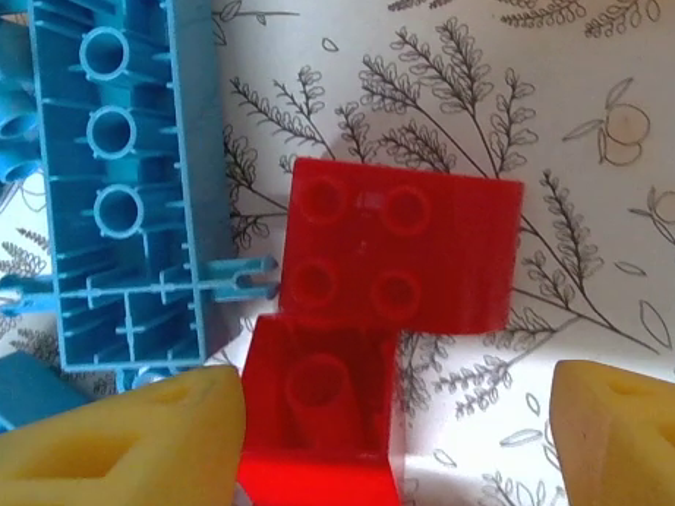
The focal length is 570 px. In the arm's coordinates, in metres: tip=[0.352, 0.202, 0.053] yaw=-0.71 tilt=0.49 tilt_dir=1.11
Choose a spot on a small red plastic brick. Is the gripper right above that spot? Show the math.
Small red plastic brick: at (391, 246)
Going straight down, the gripper lands at: (414, 344)
Error right in the picture ≈ -0.003 m
Error up in the picture ≈ 0.021 m
Picture right, in the arm's axes = (cos(yaw), sin(yaw)) = (cos(-0.71), sin(-0.71)) = (0.758, -0.652)
Picture up, in the arm's axes = (-sin(yaw), cos(yaw)) = (0.652, 0.758)
Move = error right × picture right + error up × picture up = -0.003 × (0.758, -0.652) + 0.021 × (0.652, 0.758) = (0.011, 0.018) m
Target = tip + move = (0.352, 0.202) + (0.011, 0.018) = (0.363, 0.220) m
Length of the move = √(0.011² + 0.018²) = 0.021 m
Lined up (within 0.02 m)? 0.021 ≥ 0.02, so no
